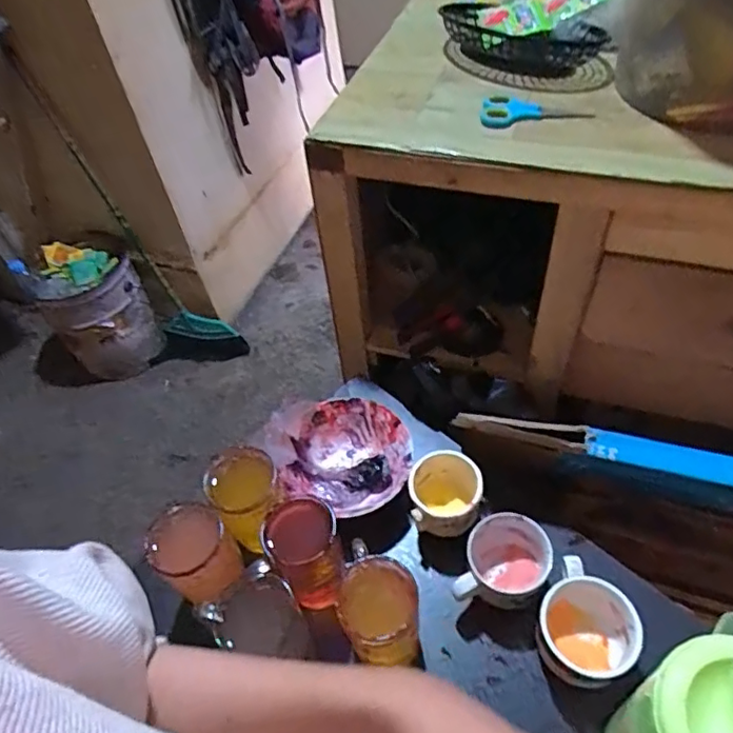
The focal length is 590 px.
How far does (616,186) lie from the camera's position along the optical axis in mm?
590

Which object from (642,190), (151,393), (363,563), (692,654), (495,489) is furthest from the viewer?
(151,393)

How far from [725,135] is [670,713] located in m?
0.56

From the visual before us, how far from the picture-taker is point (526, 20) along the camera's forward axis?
30.02 inches

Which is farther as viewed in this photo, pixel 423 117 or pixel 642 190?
pixel 423 117

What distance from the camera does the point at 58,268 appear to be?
5.637 ft

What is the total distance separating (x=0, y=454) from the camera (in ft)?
6.11

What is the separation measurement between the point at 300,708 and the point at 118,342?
1.61 meters

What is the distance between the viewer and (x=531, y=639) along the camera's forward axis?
58.6 centimetres

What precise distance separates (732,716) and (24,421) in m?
1.99

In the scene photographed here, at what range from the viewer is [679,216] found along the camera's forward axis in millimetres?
594

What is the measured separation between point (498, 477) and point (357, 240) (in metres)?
0.39

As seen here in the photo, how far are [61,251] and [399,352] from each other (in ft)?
4.18

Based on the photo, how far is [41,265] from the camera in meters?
1.75

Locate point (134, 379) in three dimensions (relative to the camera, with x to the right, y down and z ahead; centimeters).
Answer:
(-72.5, 4.1, 184.0)

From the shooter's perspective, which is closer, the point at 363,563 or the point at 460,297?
the point at 363,563

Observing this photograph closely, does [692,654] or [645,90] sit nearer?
[692,654]

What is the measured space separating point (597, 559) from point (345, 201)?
1.667ft

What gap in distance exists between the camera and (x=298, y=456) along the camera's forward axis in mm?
708

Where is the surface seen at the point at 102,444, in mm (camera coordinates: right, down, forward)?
(-835, 248, 1867)

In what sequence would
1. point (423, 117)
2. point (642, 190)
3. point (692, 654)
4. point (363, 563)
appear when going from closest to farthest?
point (692, 654) → point (363, 563) → point (642, 190) → point (423, 117)

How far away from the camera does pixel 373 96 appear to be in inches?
27.64

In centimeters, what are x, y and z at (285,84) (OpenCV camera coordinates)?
(-23.9, -83.5, 174.7)
